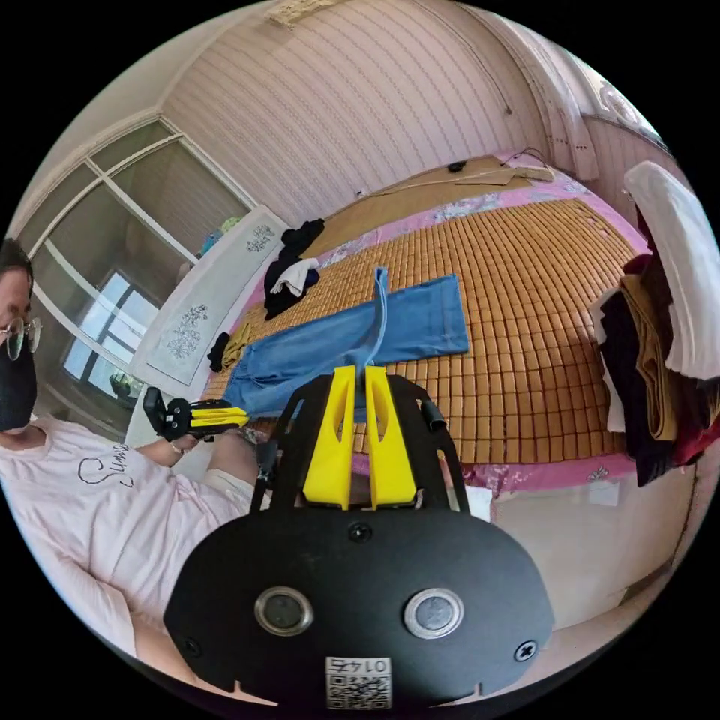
point (x=185, y=276) ↔ point (x=370, y=208) distance (centimetres) = 130.6
point (x=268, y=226) minus point (x=370, y=208) depth (centimetres) = 40.7
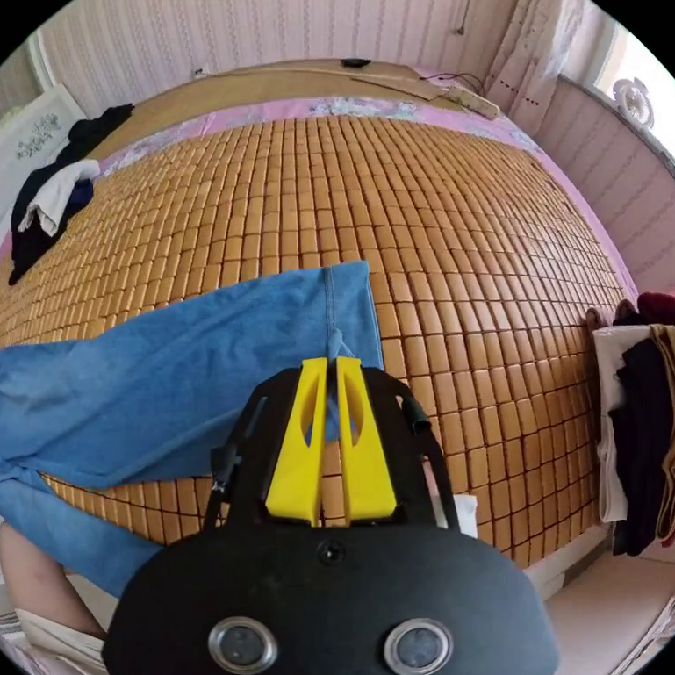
point (x=477, y=243) ↔ point (x=380, y=169) distance (centimetres) = 18.2
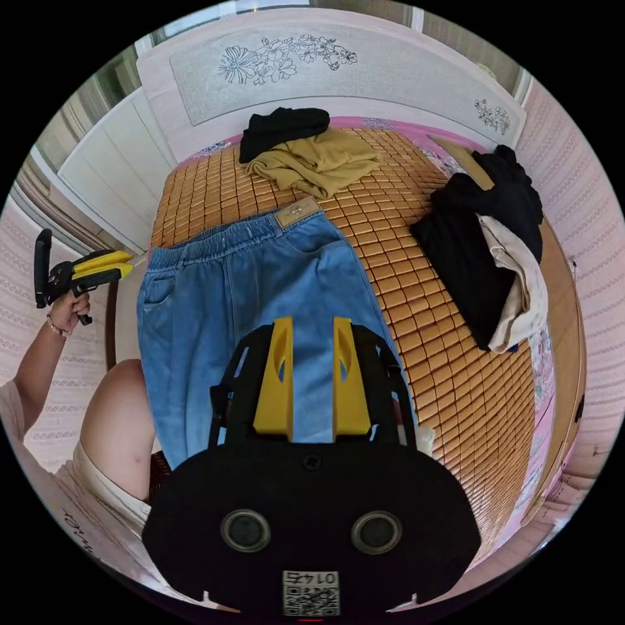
point (x=267, y=250) ↔ point (x=157, y=293) distance (centimetres) = 22.0
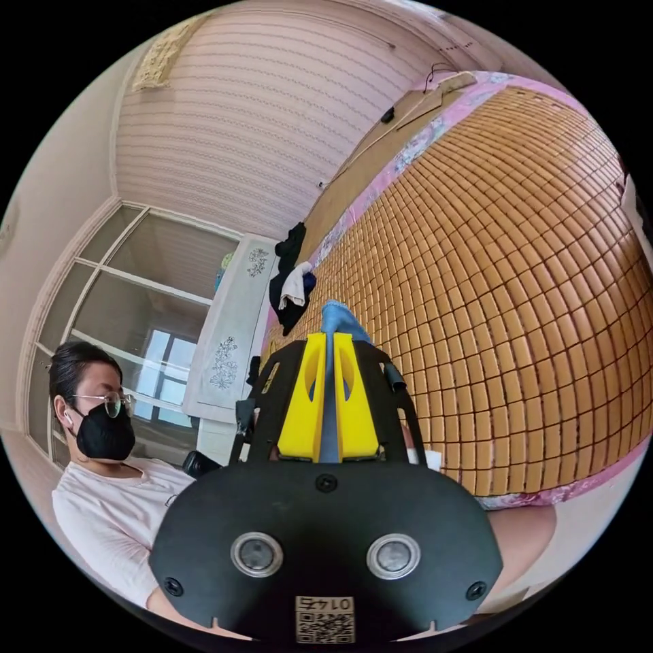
point (x=453, y=336) ↔ point (x=279, y=297) distance (centimetres) = 84.5
